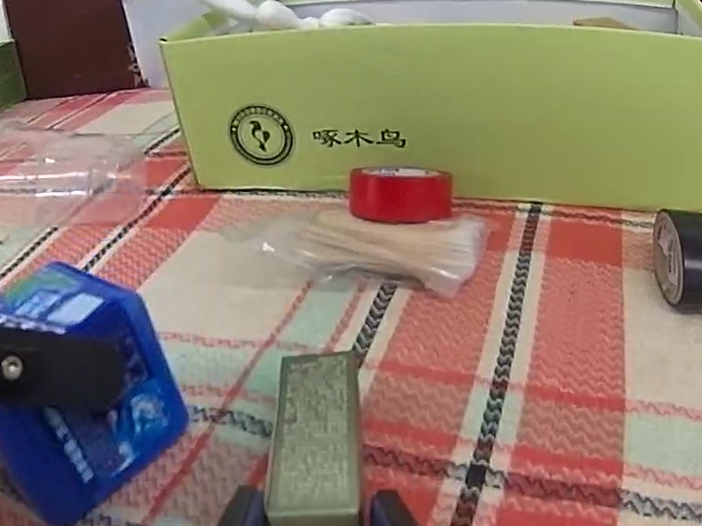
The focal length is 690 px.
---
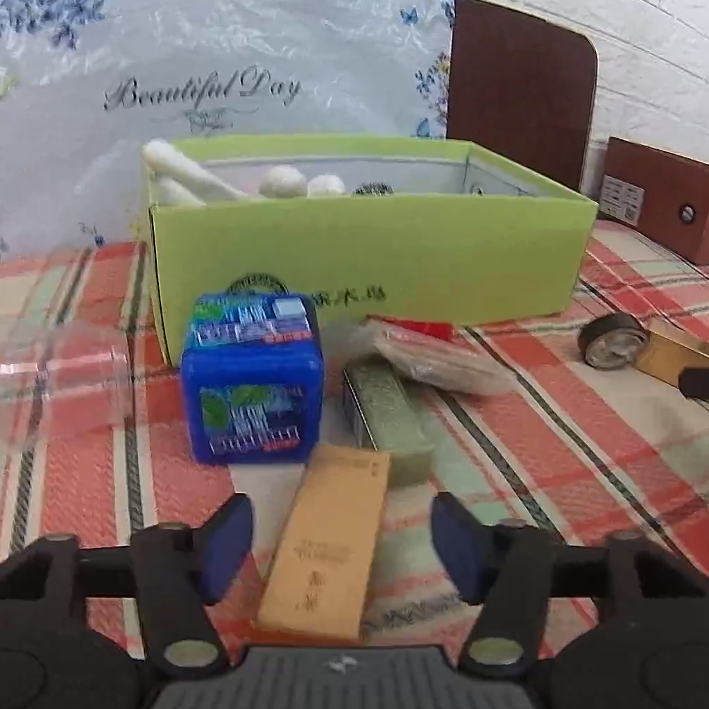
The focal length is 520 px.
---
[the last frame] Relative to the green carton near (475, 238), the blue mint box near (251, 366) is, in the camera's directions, 11 cm left, 7 cm down and 9 cm back.
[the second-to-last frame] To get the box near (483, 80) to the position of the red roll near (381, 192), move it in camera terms 5 cm left, 5 cm down and 1 cm forward.
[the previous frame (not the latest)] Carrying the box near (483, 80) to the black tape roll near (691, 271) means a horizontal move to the right in the frame.
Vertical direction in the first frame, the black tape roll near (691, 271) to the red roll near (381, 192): up.
